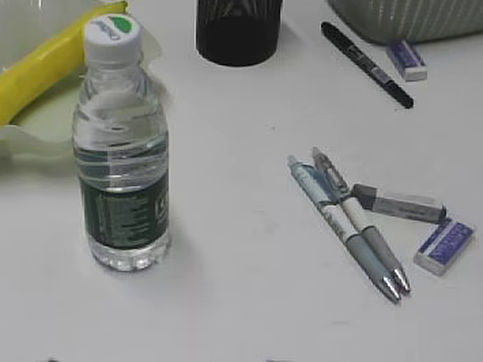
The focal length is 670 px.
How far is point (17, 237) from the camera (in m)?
0.484
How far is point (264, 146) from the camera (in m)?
0.543
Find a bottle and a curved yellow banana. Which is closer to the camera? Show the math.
Bottle: at (119, 129), depth ≈ 37.3 cm
Curved yellow banana: at (57, 57), depth ≈ 56.0 cm
Compare the depths: 37.3 < 56.0
Answer: bottle
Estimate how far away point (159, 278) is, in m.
0.453
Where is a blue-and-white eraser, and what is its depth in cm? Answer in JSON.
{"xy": [438, 252], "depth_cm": 44.9}
